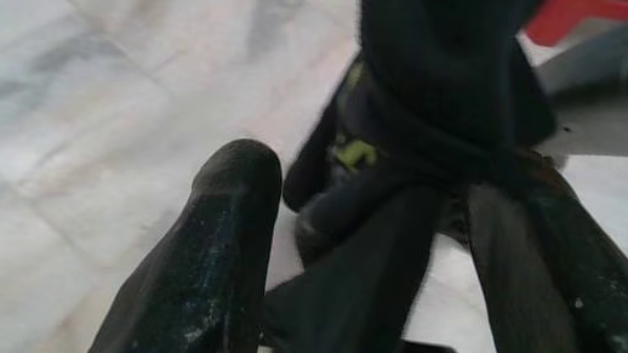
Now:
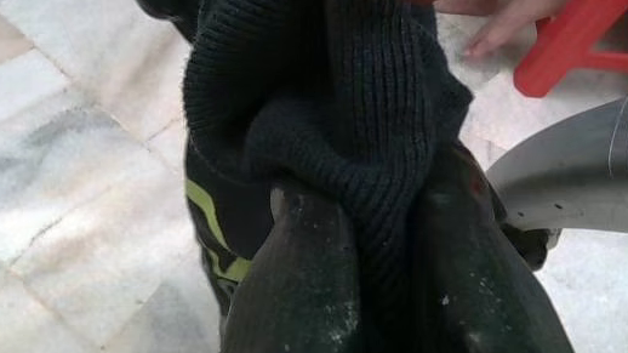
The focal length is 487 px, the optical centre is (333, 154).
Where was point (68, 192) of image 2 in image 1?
[74, 118]
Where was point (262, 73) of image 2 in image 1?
moved
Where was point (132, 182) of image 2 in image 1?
[138, 111]
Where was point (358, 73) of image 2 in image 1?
moved
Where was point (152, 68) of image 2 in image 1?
out of view
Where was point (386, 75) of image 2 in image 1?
moved
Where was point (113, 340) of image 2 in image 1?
[118, 262]
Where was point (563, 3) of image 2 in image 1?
out of view
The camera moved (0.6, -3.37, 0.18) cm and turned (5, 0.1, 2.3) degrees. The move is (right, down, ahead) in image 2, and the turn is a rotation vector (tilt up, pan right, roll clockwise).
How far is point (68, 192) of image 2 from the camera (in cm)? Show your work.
Match in image 1: (74, 118)
Lens distortion: small
Without the rotation = (74, 118) rotated by (-5, -0.1, -2.3) degrees = (73, 171)
Shift in y = 171 - 192 = -21 px
Pixels from centre = 171 - 154 = 17 px
Depth = (focal length · move down - pixels from centre · move ahead) / shift = (487 · (-3.37) - 17 · 0.18) / (-21) = (-1641.19 - 3.06) / (-21) = -1644.25 / (-21) = 78.3 cm
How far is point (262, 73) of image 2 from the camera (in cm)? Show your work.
Match in image 1: it moved, so can't triangulate
Depth ≈ 8.8 cm
